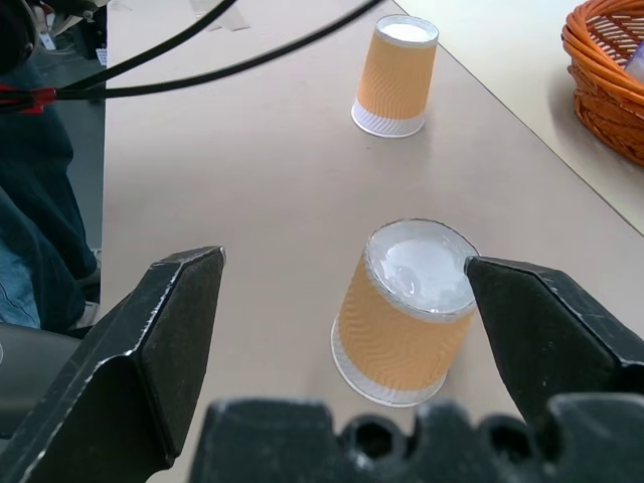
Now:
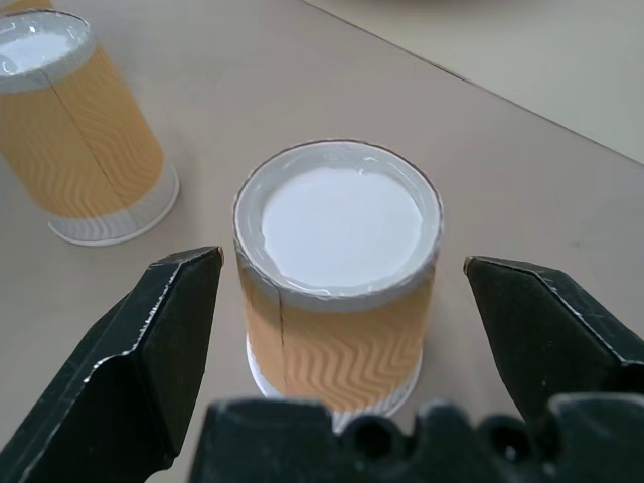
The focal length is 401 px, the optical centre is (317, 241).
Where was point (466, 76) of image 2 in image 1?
out of view
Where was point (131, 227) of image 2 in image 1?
[420, 394]
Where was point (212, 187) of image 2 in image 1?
[492, 372]
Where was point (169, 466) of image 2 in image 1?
on the gripper
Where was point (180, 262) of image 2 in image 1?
on the gripper
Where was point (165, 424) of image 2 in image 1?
on the gripper
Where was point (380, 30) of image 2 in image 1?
out of view
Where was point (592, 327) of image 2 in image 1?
on the gripper
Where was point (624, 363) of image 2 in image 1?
on the gripper
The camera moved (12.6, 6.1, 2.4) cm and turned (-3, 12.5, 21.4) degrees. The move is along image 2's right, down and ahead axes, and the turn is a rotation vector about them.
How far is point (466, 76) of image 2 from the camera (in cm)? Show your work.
Same point in image 1: out of view, so can't triangulate
Depth by eye ≈ 28.7 cm
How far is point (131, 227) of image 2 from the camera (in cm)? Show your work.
Same point in image 1: (420, 394)
Lens distortion: small
Corrected for the turn = (420, 394) rotated by (3, -12.5, -21.4) degrees = (373, 335)
Parallax in x = 373 − 131 = 242 px
Pixels from centre = 373 − 317 = 56 px
Depth = (focal length × move right − pixels from centre × move ahead) ÷ parallax = (401 × 12.6 − 56 × 2.4) ÷ 242 = (5052.6 − 134.4) ÷ 242 = 4918.2 ÷ 242 = 20.3 cm
